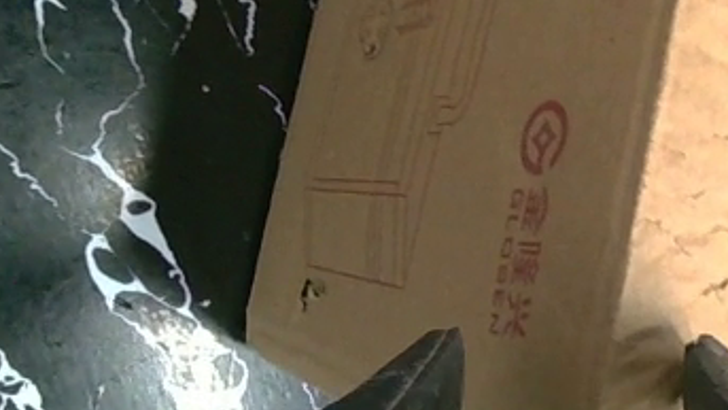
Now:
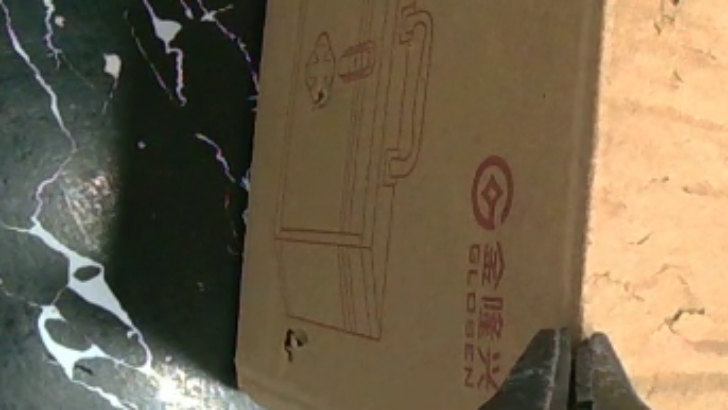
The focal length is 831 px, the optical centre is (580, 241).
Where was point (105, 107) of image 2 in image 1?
[175, 47]
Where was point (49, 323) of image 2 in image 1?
[97, 252]
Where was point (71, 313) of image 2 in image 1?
[118, 244]
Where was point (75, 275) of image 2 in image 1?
[127, 207]
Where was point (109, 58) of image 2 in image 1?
[185, 0]
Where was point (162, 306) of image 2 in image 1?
[205, 250]
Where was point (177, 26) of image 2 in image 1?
out of view
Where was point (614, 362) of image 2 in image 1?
moved
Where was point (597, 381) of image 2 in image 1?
on the gripper
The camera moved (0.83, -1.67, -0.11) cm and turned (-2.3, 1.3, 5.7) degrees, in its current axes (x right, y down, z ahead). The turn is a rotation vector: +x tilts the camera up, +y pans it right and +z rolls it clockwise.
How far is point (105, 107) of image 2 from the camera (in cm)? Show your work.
Match in image 1: (175, 47)
Lens distortion: small
With the camera's turn undone = (175, 47) rotated by (2.3, -1.3, -5.7) degrees = (128, 52)
Shift in y = 52 − 107 = -55 px
Pixels from centre = 52 − 241 = -189 px
Depth = (focal length × move down − pixels from centre × move ahead) / shift = (831 × (-1.67) − (-189) × (-0.11)) / (-55) = (-1387.77 − 20.79) / (-55) = -1408.56 / (-55) = 25.6 cm
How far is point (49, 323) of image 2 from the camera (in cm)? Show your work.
Match in image 1: (97, 252)
Lens distortion: small
With the camera's turn undone = (97, 252) rotated by (2.3, -1.3, -5.7) degrees = (74, 268)
Shift in y = 268 − 323 = -55 px
Pixels from centre = 268 − 241 = 27 px
Depth = (focal length × move down − pixels from centre × move ahead) / shift = (831 × (-1.67) − 27 × (-0.11)) / (-55) = (-1387.77 − (-2.97)) / (-55) = -1384.8 / (-55) = 25.2 cm
